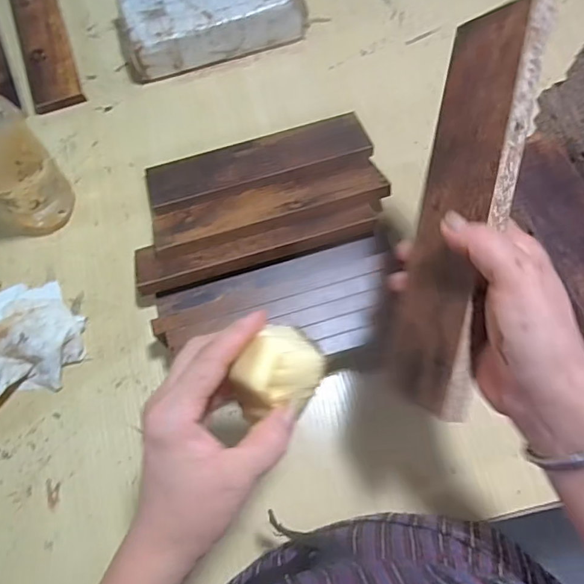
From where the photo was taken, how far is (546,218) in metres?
0.415

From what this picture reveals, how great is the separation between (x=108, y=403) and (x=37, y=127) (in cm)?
33.2

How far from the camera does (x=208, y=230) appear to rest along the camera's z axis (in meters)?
0.480

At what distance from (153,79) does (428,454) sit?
1.705ft

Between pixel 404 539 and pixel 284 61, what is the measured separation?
0.522 meters

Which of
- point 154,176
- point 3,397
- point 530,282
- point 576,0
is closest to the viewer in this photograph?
point 530,282

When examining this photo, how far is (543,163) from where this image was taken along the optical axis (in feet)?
1.406

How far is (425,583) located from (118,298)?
374 mm

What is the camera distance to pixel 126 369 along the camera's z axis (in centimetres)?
47.0

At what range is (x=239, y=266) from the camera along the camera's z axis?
0.478 metres

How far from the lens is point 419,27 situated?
24.05 inches

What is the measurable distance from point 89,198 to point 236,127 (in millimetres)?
188

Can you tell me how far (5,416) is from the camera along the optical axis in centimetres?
45.3

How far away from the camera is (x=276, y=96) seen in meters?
0.572

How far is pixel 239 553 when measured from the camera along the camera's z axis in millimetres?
423

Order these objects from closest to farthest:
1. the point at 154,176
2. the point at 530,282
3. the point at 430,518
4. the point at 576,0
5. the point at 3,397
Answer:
the point at 530,282
the point at 430,518
the point at 3,397
the point at 154,176
the point at 576,0

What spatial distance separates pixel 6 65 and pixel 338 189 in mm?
435

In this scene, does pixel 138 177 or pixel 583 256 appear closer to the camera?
pixel 583 256

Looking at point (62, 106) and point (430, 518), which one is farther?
point (62, 106)

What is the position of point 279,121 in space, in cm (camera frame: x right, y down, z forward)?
(-1.6, -20.0, 56.3)

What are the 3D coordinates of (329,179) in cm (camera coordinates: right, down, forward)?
(3.8, -12.1, 51.6)

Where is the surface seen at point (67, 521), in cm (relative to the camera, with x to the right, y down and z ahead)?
(-20.9, 21.3, 43.3)

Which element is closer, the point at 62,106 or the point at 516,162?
the point at 516,162
